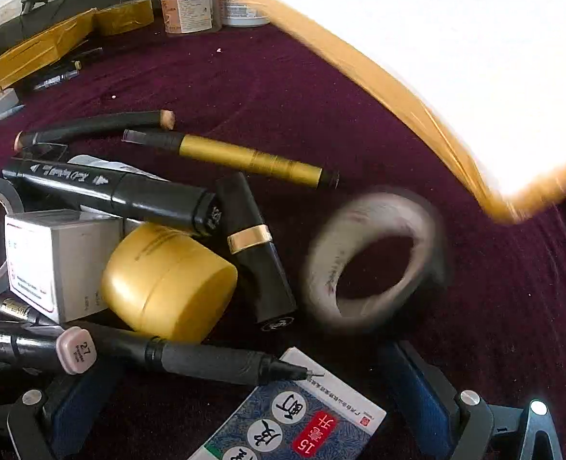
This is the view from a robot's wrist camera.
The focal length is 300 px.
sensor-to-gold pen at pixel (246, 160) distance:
6in
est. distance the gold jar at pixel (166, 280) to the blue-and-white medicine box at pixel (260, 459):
2in
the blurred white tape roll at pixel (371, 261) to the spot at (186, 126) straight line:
6in
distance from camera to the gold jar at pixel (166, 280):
3in
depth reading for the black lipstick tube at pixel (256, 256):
4in
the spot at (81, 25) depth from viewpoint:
11in
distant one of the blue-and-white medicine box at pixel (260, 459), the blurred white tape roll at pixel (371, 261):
The blurred white tape roll
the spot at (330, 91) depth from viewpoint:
9in
